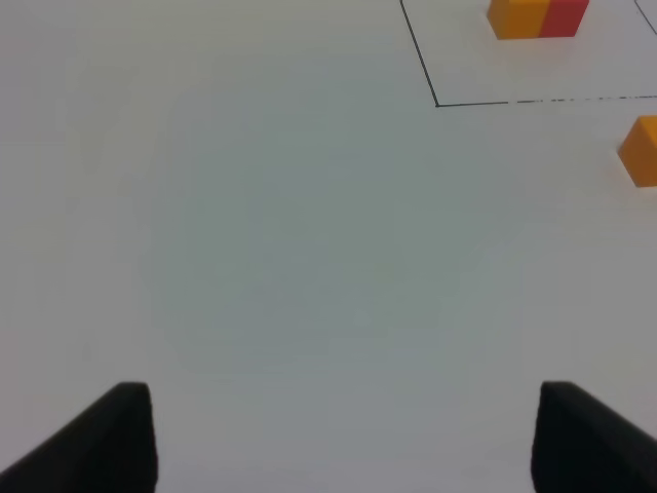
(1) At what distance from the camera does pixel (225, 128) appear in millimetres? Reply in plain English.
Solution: Along the camera's viewing axis, pixel (225, 128) is 482 mm out.
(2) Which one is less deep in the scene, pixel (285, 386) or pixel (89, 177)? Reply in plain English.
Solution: Looking at pixel (285, 386) and pixel (89, 177), what sits nearer the lens is pixel (285, 386).
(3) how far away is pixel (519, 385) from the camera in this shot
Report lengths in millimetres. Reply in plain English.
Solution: Along the camera's viewing axis, pixel (519, 385) is 368 mm out.
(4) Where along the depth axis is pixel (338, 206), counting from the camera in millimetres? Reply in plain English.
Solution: Pixel (338, 206) sits 442 mm from the camera.
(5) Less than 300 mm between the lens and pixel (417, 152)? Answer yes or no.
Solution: no
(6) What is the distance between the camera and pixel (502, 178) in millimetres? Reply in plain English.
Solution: The camera sees pixel (502, 178) at a depth of 472 mm.
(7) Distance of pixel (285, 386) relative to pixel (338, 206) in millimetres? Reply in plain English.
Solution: The straight-line distance between pixel (338, 206) and pixel (285, 386) is 142 mm.
